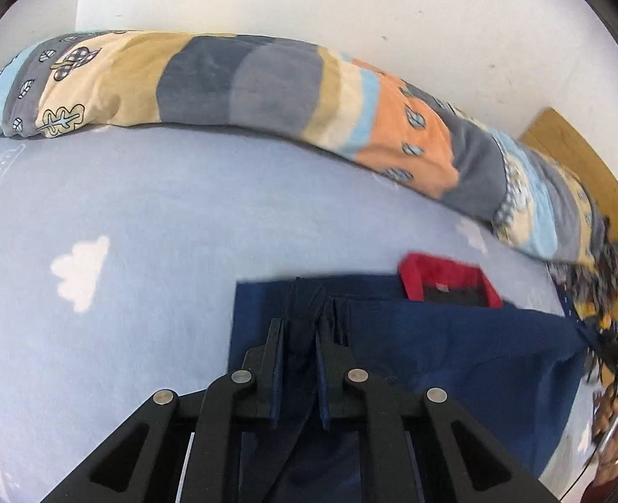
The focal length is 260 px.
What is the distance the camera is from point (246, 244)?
0.817ft

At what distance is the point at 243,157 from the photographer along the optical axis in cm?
32.9

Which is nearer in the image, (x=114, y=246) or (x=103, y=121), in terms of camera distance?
(x=114, y=246)

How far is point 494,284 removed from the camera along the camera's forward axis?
1.142 feet

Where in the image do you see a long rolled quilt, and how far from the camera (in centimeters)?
(260,84), 28.7 centimeters

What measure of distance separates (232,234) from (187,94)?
0.736ft

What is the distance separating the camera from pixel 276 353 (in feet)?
0.30

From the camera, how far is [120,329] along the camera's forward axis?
16.0 cm

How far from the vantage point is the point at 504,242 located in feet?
1.46

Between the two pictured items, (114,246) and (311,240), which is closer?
(114,246)

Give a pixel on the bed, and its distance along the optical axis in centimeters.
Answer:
[177,238], 22.8 centimeters

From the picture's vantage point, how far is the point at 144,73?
249 mm

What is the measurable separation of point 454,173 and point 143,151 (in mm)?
482

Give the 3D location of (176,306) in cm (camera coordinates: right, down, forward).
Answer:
(-11.1, 4.5, 18.9)

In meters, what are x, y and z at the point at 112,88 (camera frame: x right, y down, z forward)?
(-0.297, -0.255, 0.244)

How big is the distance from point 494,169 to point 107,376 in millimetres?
592

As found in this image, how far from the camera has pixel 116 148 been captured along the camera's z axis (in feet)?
0.90

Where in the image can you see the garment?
(447, 355)

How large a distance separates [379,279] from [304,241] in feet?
0.30
